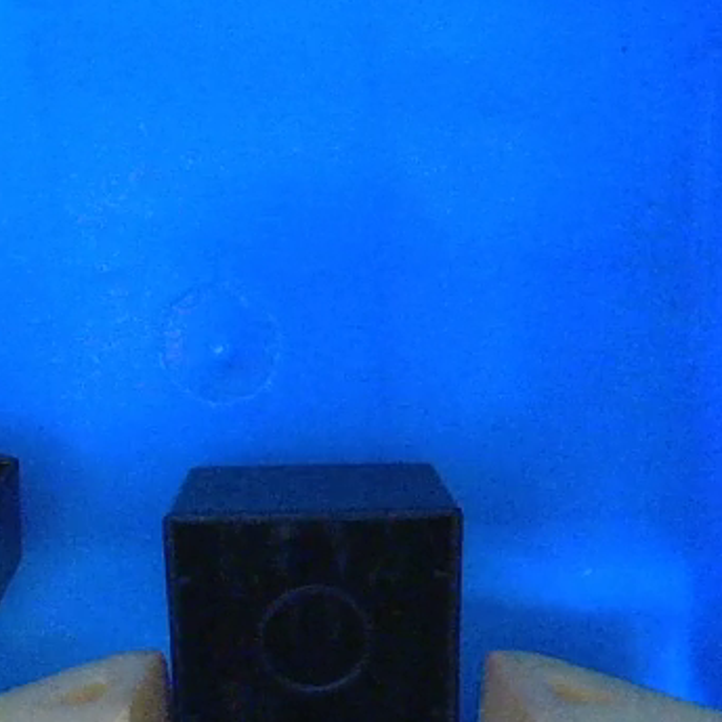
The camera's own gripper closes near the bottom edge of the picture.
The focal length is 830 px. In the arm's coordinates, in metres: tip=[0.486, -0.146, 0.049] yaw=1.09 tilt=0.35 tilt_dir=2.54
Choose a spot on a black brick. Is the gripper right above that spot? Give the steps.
Black brick: at (315, 601)
Spot straight below the gripper: (324, 696)
Error right in the picture ≈ -0.001 m
Error up in the picture ≈ 0.013 m
Picture right, in the arm's axes = (cos(yaw), sin(yaw)) = (cos(1.09), sin(1.09)) = (0.462, 0.887)
Picture up, in the arm's axes = (-sin(yaw), cos(yaw)) = (-0.887, 0.462)
Move = error right × picture right + error up × picture up = -0.001 × (0.462, 0.887) + 0.013 × (-0.887, 0.462) = (-0.012, 0.005) m
New position = tip + move = (0.486, -0.146) + (-0.012, 0.005) = (0.474, -0.141) m
Distance to move = √((-0.012)² + 0.005²) = 0.013 m
Lined up (within 0.02 m)? 0.013 < 0.02, so yes
